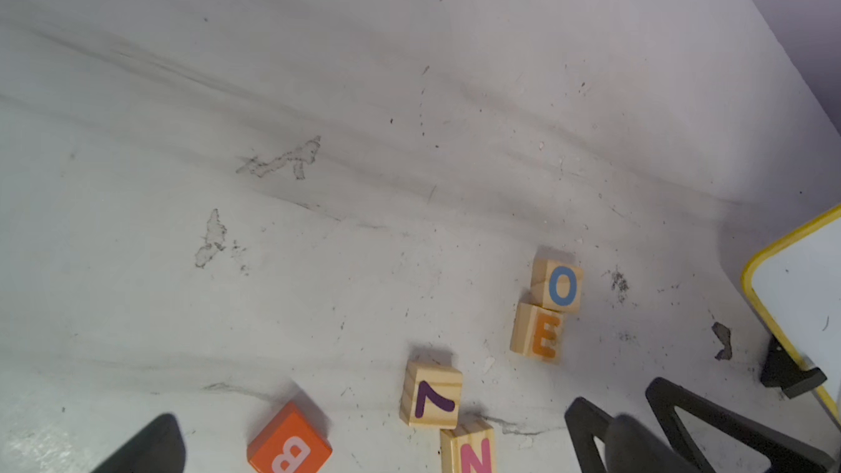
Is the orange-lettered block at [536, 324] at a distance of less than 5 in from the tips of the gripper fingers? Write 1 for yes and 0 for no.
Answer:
0
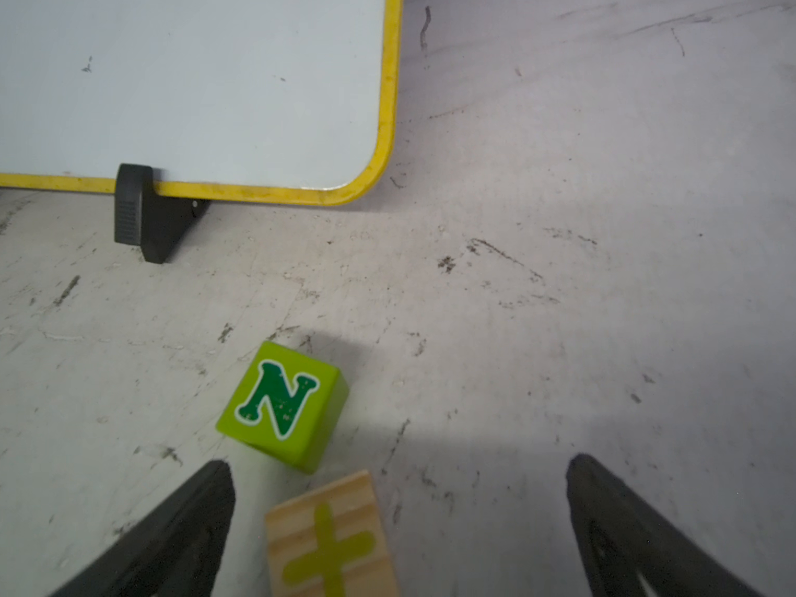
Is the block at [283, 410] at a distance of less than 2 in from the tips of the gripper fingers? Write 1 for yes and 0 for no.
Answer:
1
